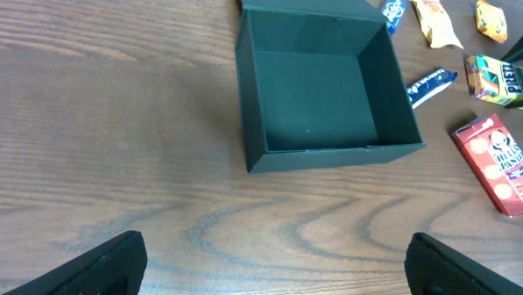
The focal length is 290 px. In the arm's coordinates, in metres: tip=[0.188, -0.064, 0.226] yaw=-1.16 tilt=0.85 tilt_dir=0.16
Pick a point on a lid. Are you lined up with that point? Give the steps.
Lid: at (330, 1)
Where the gripper would land, going straight down: (214, 250)
Error right in the picture ≈ 0.129 m
Error up in the picture ≈ 0.328 m
Picture right, in the arm's axes = (cos(yaw), sin(yaw)) = (cos(-1.16), sin(-1.16)) = (0.399, -0.917)
Picture up, in the arm's axes = (-sin(yaw), cos(yaw)) = (0.917, 0.399)
Move = error right × picture right + error up × picture up = 0.129 × (0.399, -0.917) + 0.328 × (0.917, 0.399) = (0.352, 0.013) m
Goal = tip + move = (0.188, -0.064) + (0.352, 0.013) = (0.540, -0.051) m
Distance to move = √(0.352² + 0.013²) = 0.352 m
Lined up (within 0.02 m)? 0.352 ≥ 0.02, so no
